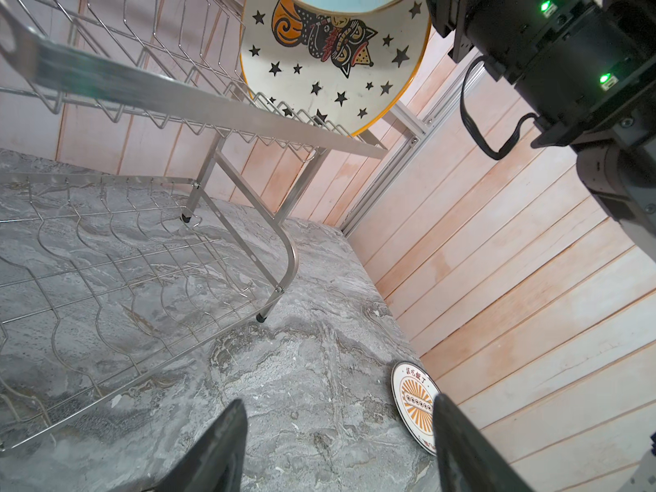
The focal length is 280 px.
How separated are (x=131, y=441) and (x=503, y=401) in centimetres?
69.6

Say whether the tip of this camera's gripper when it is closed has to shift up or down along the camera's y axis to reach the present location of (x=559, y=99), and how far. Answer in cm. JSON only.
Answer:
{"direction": "up", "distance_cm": 14.0}

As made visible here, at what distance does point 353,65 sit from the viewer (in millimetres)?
297

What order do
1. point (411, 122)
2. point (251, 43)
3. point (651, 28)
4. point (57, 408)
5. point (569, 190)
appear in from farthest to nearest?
point (411, 122) > point (569, 190) > point (251, 43) > point (57, 408) > point (651, 28)

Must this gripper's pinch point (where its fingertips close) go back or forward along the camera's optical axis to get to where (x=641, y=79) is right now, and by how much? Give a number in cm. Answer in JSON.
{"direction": "forward", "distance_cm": 5.4}

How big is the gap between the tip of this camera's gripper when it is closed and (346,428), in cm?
39.6

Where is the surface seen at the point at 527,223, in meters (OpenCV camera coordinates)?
(0.454, -0.048, 0.603)

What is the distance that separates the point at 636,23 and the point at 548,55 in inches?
1.63

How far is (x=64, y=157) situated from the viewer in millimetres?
450

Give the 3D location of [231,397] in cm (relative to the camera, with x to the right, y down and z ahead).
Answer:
(-12.4, 18.4, 36.0)

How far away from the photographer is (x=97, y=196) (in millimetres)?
446

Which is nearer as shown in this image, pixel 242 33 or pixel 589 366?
pixel 242 33

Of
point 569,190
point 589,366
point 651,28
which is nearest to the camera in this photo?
point 651,28

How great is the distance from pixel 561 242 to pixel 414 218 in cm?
33.4

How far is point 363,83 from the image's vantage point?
293 millimetres

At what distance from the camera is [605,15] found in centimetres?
15.0

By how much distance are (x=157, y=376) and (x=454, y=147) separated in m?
0.77

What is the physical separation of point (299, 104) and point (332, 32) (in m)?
0.08

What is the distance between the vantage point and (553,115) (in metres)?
0.18

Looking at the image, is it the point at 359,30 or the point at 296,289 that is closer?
the point at 359,30

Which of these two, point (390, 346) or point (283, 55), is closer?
point (283, 55)

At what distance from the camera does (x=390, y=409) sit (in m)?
0.51

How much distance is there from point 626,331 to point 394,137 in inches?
25.00

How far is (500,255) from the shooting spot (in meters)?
0.63

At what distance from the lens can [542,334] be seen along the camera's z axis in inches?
22.37

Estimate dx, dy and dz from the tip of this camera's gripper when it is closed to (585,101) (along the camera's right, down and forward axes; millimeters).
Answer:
(152, -134, 67)

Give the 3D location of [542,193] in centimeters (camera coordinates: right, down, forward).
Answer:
(47.6, -10.9, 58.9)
